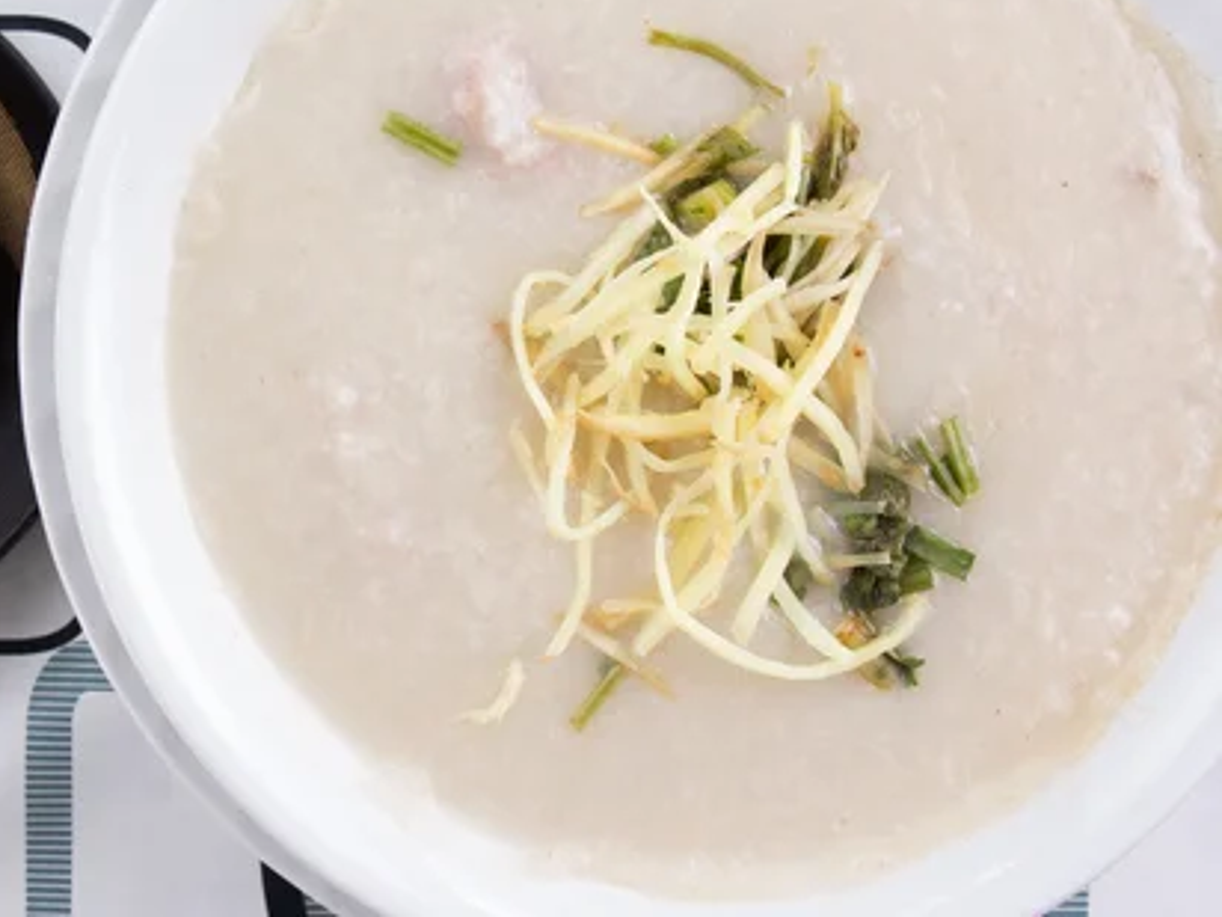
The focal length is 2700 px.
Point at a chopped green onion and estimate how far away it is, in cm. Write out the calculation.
Pixel: (719, 57)
Edge pixels: (651, 31), (784, 90)
Apparent span = sqrt((784 - 651)^2 + (90 - 31)^2) = 145 px
Real span ≈ 2.3 cm
Distance = focal length * real span / apparent span = 2700 * 2.3 / 145 = 42.8 cm
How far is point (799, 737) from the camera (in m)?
0.429
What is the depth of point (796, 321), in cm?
41.7
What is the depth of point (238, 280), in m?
0.440
